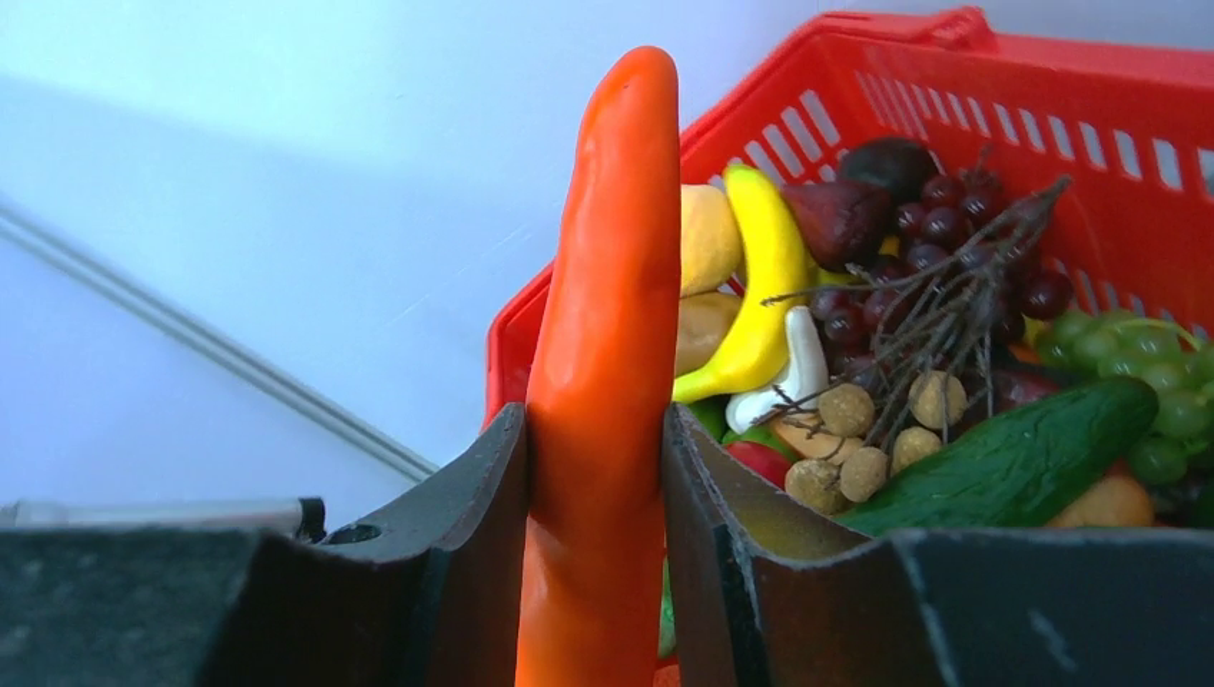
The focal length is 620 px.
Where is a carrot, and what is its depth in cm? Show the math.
Location: (600, 387)
Endpoints: (532, 363), (672, 372)
Span in the image = sqrt((672 - 532)^2 + (372 - 363)^2) = 140 px
Real span ≈ 3.1 cm
Distance = focal length * real span / span in the image = 620 * 3.1 / 140 = 13.7 cm
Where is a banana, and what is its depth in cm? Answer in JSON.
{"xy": [748, 361], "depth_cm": 32.5}
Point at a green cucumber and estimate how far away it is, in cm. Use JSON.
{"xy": [1001, 480], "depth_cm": 21.6}
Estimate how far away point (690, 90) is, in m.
0.467
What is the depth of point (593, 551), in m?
0.131
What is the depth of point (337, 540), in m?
0.071
